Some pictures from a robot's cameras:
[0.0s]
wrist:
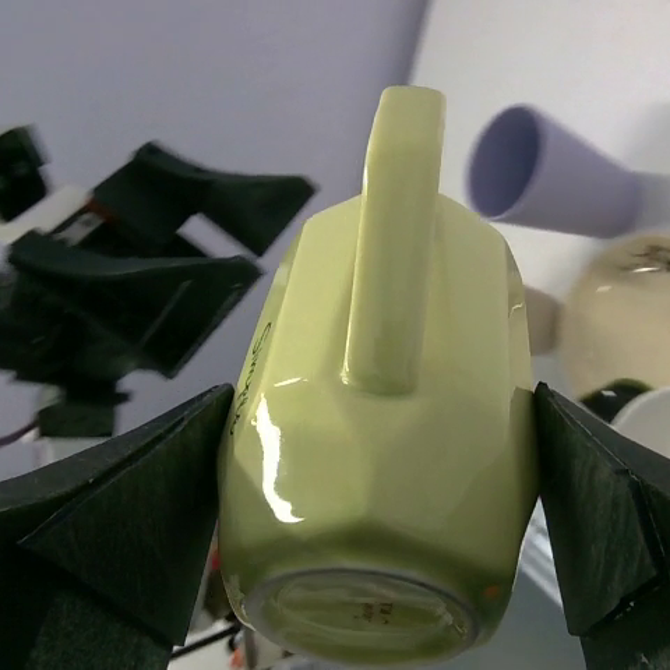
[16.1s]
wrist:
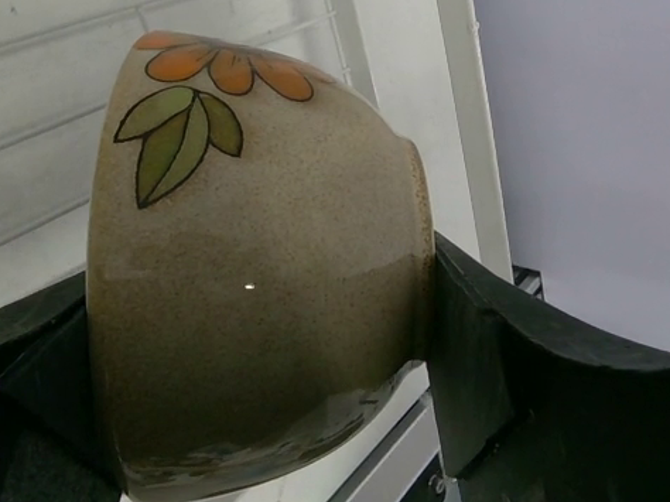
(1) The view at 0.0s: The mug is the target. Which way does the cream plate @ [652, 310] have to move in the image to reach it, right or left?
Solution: left
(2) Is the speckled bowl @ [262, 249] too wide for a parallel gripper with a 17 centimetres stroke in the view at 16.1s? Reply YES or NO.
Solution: NO
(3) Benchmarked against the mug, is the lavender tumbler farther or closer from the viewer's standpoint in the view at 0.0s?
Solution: farther
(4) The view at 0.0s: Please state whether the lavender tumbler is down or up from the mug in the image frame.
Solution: up
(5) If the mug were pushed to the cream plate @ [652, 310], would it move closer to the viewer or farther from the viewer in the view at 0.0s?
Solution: farther
